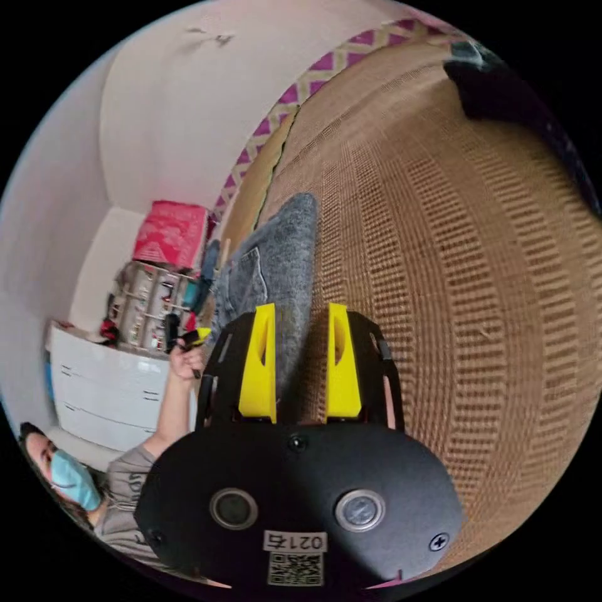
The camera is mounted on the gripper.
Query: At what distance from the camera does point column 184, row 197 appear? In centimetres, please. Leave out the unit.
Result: 228.7
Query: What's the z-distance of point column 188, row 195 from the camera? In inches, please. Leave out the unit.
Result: 88.9
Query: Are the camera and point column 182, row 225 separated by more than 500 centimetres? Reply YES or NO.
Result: NO
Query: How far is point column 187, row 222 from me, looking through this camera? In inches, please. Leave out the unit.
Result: 98.4
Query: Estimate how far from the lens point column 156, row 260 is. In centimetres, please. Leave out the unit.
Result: 230.1
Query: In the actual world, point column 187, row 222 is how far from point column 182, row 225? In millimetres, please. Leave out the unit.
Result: 99
